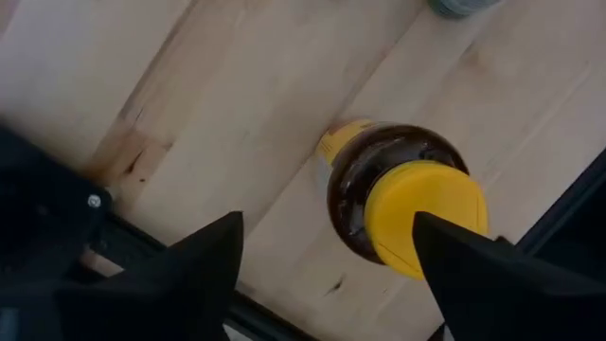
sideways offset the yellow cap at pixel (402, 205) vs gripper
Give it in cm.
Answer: 2.8 centimeters to the right
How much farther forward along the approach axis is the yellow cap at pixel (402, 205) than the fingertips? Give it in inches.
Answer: 0.5 inches
